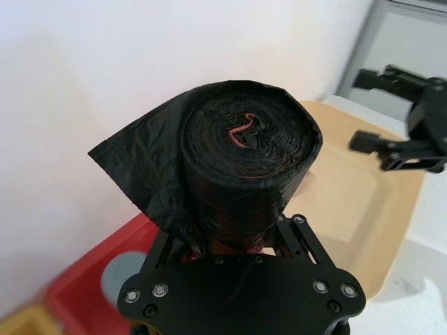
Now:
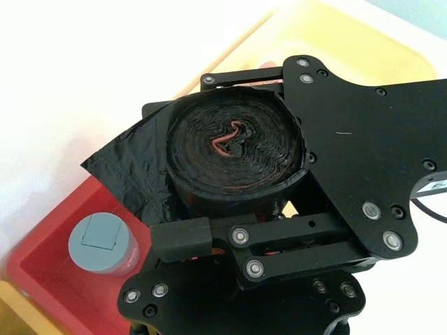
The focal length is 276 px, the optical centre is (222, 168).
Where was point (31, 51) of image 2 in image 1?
[108, 118]
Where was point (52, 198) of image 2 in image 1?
[92, 239]
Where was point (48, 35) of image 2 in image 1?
[120, 108]
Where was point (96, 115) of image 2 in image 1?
hidden
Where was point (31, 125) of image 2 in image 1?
[94, 170]
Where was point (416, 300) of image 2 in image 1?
out of view
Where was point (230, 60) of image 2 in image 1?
hidden
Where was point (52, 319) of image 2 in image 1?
out of view
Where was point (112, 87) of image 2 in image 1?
hidden
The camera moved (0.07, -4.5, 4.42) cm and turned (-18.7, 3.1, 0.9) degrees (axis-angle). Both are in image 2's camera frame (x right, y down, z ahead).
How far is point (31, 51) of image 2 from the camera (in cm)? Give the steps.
Same point in image 1: (108, 118)
Lens distortion: small
With the camera's turn undone = (108, 118) rotated by (18.7, -3.1, -0.9) degrees = (73, 15)
Shift in x = 73 - 31 = 42 px
Pixels from centre = 73 - 222 = -149 px
Depth = (focal length * move right - pixels from centre * move ahead) / shift = (276 * 0.07 - (-149) * 4.42) / 42 = (19.32 - (-658.58)) / 42 = 677.9 / 42 = 16.1 cm
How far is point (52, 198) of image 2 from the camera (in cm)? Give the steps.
Same point in image 1: (92, 239)
Lens distortion: small
With the camera's turn undone = (92, 239) rotated by (18.7, -3.1, -0.9) degrees = (78, 150)
Shift in y = 150 - 198 = -48 px
Pixels from centre = 150 - 168 = -18 px
Depth = (focal length * move down - pixels from centre * move ahead) / shift = (276 * (-4.5) - (-18) * 4.42) / (-48) = (-1242 - (-79.56)) / (-48) = -1162.44 / (-48) = 24.2 cm
